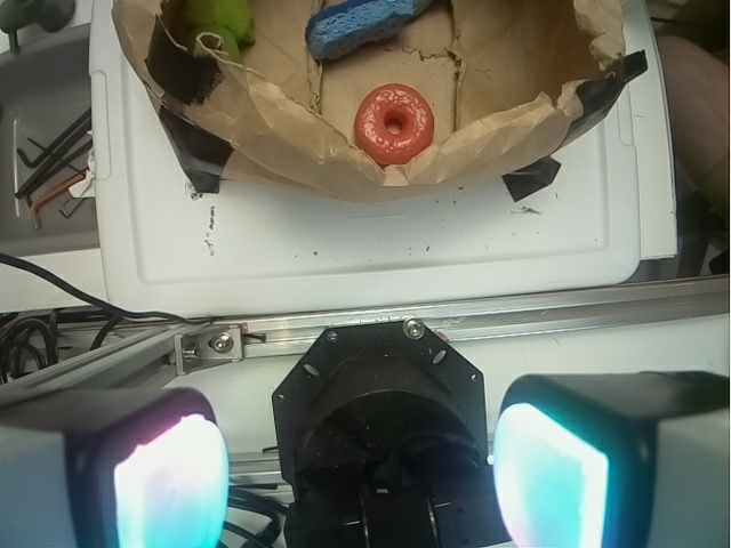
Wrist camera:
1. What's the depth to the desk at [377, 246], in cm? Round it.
approx. 27 cm
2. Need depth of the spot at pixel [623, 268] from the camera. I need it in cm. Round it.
approx. 27 cm
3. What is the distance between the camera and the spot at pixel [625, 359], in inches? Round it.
approx. 10 in
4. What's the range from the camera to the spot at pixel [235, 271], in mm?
approx. 276 mm
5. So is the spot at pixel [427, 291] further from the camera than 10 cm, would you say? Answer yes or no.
yes
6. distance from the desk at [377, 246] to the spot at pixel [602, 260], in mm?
approx. 166 mm
